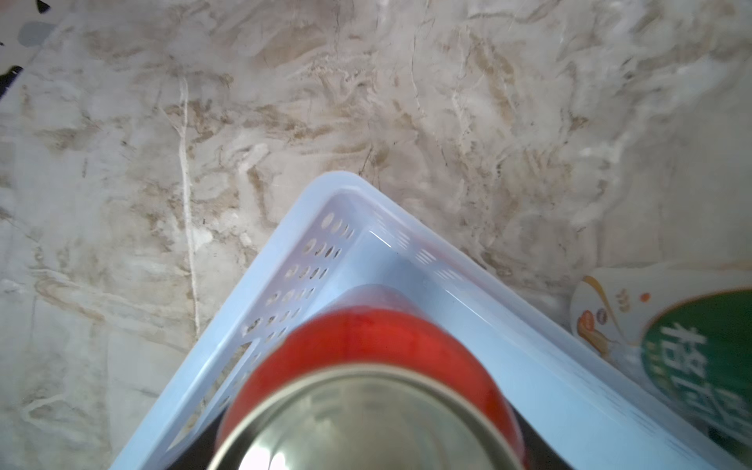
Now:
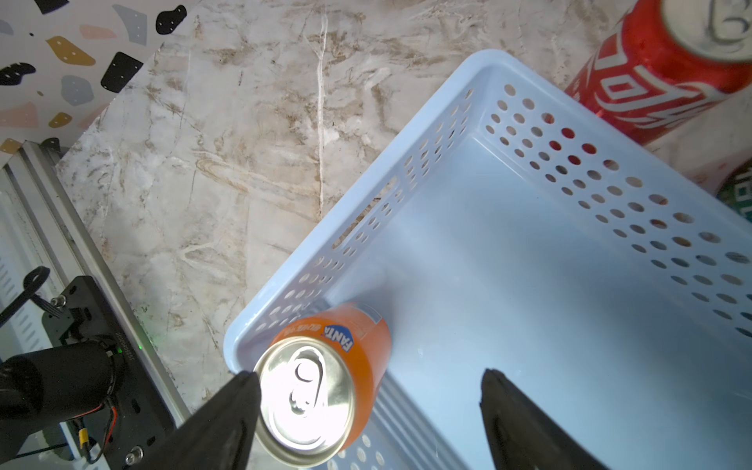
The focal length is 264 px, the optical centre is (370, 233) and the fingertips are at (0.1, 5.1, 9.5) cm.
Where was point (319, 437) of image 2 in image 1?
out of view
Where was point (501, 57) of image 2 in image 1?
[353, 181]
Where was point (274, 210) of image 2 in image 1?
[139, 342]
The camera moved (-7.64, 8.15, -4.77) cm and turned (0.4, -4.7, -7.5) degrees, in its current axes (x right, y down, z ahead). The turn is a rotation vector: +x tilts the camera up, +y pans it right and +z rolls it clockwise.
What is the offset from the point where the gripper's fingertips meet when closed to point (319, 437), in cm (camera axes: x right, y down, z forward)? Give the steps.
In image 1: out of view, so can't triangulate
Depth ≈ 12.3 cm
Right of the camera ≈ -2.4 cm
Down from the camera ≈ 8.9 cm
Offset = (right, down, depth) - fingertips = (-2.4, 8.9, 12.3) - (0.1, 5.1, 9.5) = (-2.5, 3.8, 2.8) cm
Between the fingers? no
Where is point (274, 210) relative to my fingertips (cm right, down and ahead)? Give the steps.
In image 1: (139, 342)
Lens distortion: small
Corrected for the turn = (139, 342) rotated by (-0.4, 4.7, 7.5) degrees = (163, 309)
Shift in x = 163 - 274 = -111 px
Pixels from centre = 163 - 370 = -207 px
Depth = (focal length * move right - pixels from centre * move ahead) / shift = (264 * (-7.64) - (-207) * (-4.77)) / (-111) = (-2016.96 - 987.39) / (-111) = -3004.35 / (-111) = 27.1 cm
Right of the camera = (x - centre x) * depth / focal length = (274 - 370) * 27.1 / 264 = -9.9 cm
Down from the camera = (y - centre y) * depth / focal length = (210 - 233) * 27.1 / 264 = -2.4 cm
Offset = (right, down, depth) - fingertips = (-9.9, -2.4, 27.1) - (0.1, 5.1, 9.5) = (-10.0, -7.5, 17.6) cm
Between the fingers? no
